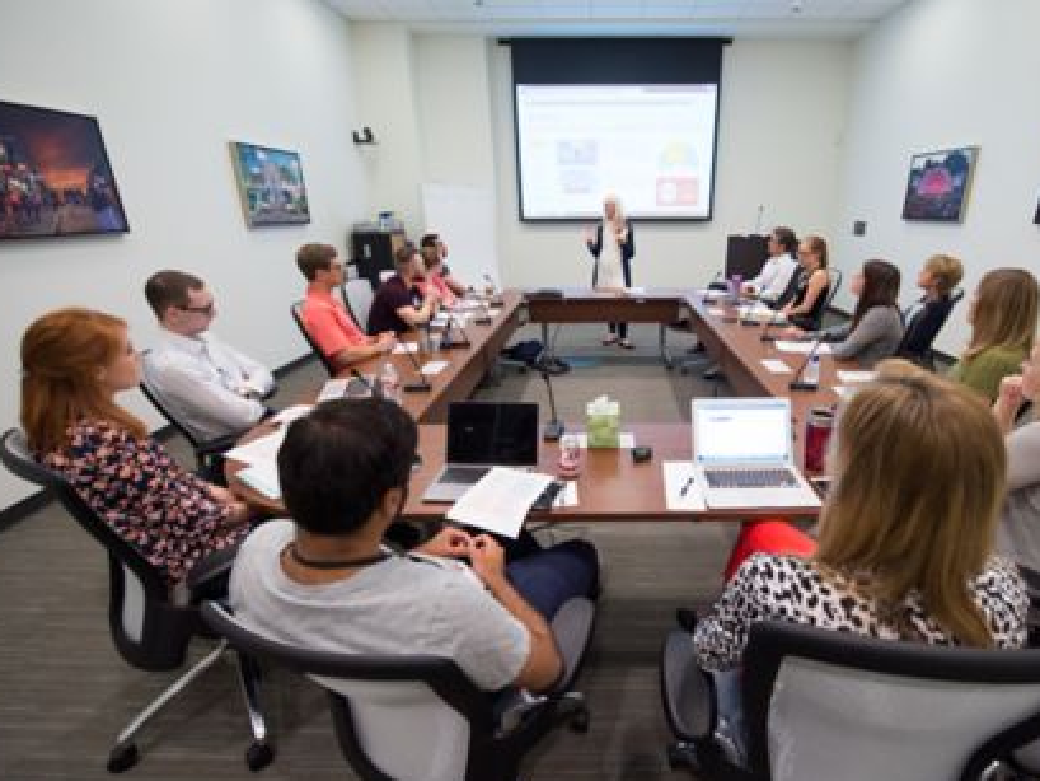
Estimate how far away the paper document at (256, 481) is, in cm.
166.5
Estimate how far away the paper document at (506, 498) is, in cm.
156.8
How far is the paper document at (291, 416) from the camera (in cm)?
216.0
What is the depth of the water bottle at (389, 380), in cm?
248.6
